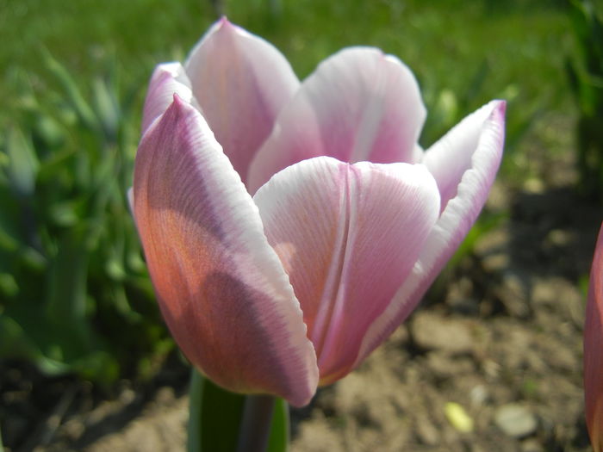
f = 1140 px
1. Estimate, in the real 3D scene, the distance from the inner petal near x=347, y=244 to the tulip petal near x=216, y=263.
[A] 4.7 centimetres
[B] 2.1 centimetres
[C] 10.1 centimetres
B
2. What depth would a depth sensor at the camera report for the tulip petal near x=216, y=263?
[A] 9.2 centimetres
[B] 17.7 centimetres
B
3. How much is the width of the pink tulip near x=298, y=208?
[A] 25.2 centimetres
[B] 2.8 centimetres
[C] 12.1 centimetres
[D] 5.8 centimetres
D
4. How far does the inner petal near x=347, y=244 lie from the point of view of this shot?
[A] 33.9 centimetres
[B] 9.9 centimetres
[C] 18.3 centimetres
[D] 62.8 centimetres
C
